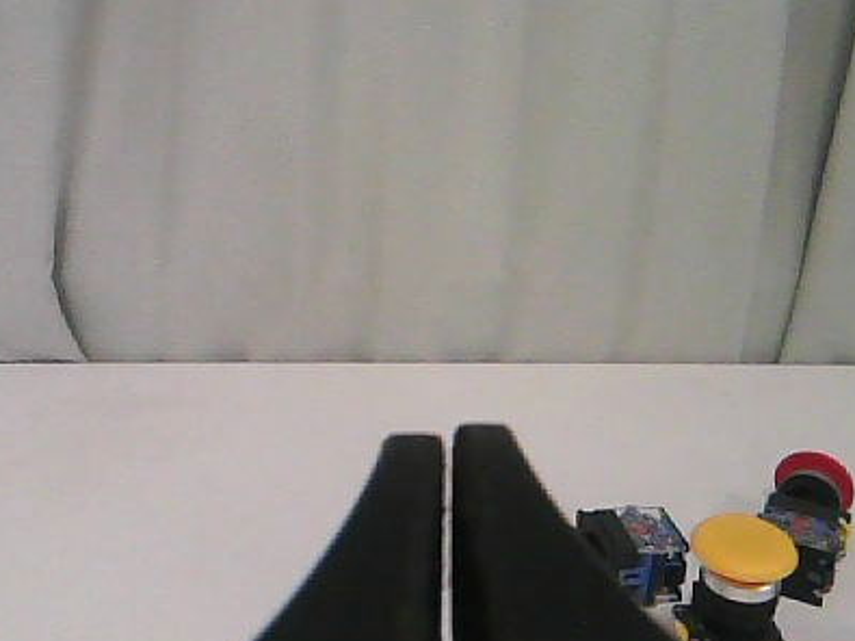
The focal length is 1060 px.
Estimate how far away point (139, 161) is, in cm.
62.3
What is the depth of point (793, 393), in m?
0.677
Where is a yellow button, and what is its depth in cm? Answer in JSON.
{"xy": [741, 546], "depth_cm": 38.9}
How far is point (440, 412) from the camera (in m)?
0.632
